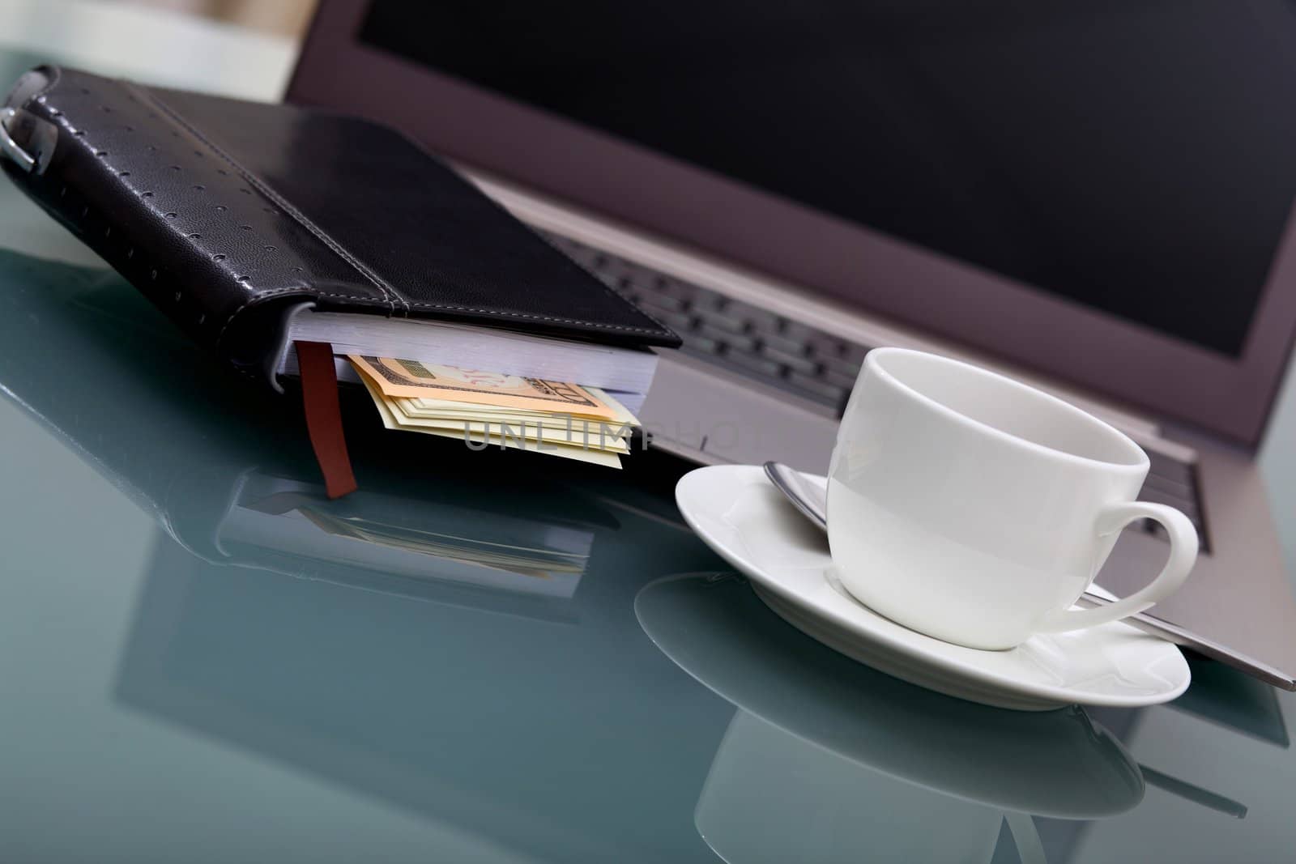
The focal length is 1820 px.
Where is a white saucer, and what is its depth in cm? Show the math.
Location: (901, 648)
Edges: (675, 500), (1170, 699)
Apparent size = sqrt((1170 - 675)^2 + (699 - 500)^2) = 534 px
Actual size: about 14.2 cm
Distance = focal length * actual size / apparent size = 1820 * 14.2 / 534 = 48.4 cm
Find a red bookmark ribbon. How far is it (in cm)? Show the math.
Location: (324, 416)
Edges: (310, 342), (340, 496)
Apparent size = sqrt((340 - 310)^2 + (496 - 342)^2) = 157 px
Actual size: about 4.2 cm
Distance = focal length * actual size / apparent size = 1820 * 4.2 / 157 = 48.7 cm
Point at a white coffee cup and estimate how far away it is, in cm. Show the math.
Location: (984, 504)
Edges: (833, 449), (1186, 576)
Apparent size = sqrt((1186 - 833)^2 + (576 - 449)^2) = 375 px
Actual size: about 9.7 cm
Distance = focal length * actual size / apparent size = 1820 * 9.7 / 375 = 47.1 cm
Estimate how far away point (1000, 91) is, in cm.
84.4
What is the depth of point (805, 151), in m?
0.861
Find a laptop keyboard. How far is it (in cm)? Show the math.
Location: (799, 356)
Edges: (539, 232), (1203, 522)
Apparent size = sqrt((1203 - 539)^2 + (522 - 232)^2) = 725 px
Actual size: about 28.1 cm
Distance = focal length * actual size / apparent size = 1820 * 28.1 / 725 = 70.5 cm
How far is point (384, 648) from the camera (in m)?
0.432
